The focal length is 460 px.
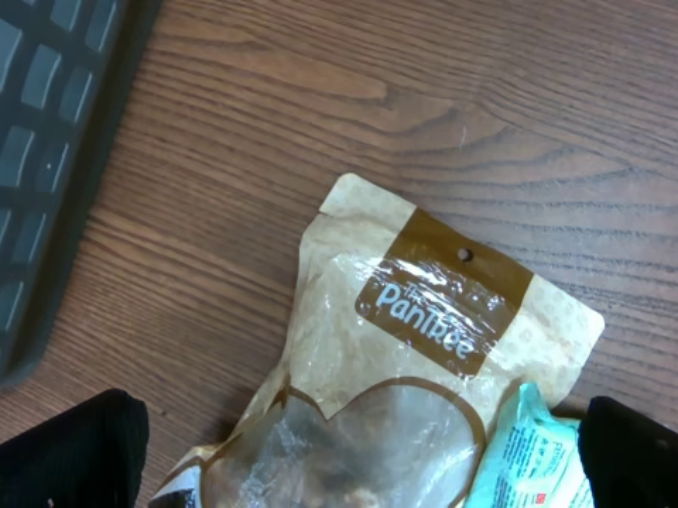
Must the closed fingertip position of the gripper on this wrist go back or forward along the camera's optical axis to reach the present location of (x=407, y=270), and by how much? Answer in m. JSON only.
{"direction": "forward", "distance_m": 0.127}

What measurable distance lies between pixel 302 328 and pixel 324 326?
0.033 ft

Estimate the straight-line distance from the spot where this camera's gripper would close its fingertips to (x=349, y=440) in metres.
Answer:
0.135

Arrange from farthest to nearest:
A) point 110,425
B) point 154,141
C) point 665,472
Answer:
point 154,141
point 110,425
point 665,472

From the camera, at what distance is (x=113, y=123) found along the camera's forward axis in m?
0.271

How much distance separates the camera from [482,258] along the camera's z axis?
228mm

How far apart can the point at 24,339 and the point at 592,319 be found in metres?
0.302

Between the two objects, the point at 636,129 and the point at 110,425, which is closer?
the point at 110,425

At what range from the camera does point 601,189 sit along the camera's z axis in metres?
0.228

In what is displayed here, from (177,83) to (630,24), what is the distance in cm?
24.9

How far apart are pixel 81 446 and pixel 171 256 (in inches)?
7.90

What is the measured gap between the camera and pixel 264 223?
260 millimetres

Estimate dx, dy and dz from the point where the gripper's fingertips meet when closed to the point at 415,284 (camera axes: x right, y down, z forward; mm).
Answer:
(34, -19, 126)

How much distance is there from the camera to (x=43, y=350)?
0.921ft

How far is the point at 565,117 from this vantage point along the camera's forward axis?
232 millimetres

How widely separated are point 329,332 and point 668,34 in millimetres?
227

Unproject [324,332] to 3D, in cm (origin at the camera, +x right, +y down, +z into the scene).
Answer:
(-0.7, 3.7, 21.9)

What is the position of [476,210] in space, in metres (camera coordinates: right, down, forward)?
(0.073, -0.023, 0.239)

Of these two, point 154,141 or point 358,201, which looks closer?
point 358,201

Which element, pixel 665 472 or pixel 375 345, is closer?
pixel 665 472

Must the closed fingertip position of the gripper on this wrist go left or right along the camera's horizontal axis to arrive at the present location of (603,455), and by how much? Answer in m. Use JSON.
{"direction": "right", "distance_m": 0.048}

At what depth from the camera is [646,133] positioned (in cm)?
22.4

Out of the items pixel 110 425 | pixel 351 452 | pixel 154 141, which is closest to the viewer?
pixel 110 425

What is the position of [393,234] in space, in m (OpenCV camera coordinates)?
(0.027, -0.009, 0.228)

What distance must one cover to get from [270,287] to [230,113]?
10.2 centimetres

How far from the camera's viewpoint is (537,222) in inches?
9.17

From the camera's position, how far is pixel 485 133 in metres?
0.239
